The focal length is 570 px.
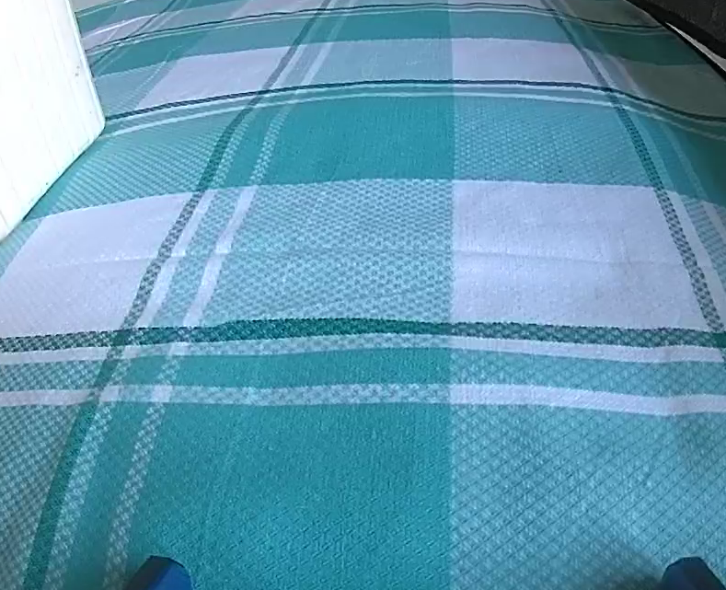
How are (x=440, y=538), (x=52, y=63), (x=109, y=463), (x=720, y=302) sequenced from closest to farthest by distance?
(x=440, y=538), (x=109, y=463), (x=720, y=302), (x=52, y=63)

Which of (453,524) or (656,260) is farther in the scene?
(656,260)

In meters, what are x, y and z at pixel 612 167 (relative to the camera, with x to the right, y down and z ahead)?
(0.098, -0.054, 0.208)

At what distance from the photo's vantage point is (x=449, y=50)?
1.031 ft

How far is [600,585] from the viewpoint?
0.096 metres

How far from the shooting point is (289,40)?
1.156 ft

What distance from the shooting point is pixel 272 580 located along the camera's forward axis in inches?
4.16

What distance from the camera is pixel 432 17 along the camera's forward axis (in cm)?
37.0

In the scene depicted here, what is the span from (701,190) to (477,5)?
276 mm

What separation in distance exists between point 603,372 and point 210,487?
10.2 centimetres

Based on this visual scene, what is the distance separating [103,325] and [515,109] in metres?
0.196

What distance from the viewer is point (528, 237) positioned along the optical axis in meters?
0.178

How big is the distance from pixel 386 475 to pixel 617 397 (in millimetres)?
62

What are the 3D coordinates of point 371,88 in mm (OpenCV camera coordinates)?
(2, -105, 275)

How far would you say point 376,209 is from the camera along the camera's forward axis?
0.195 metres

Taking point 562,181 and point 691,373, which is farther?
point 562,181

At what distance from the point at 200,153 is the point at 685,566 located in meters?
0.237

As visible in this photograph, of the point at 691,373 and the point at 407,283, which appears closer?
the point at 691,373

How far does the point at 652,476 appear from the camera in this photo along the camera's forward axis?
11.3cm

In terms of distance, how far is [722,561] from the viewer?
9.5 cm

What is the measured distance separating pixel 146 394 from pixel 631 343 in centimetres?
13.4

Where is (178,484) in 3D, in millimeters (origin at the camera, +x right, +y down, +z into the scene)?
(-45, 43, 125)

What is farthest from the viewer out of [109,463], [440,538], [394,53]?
[394,53]
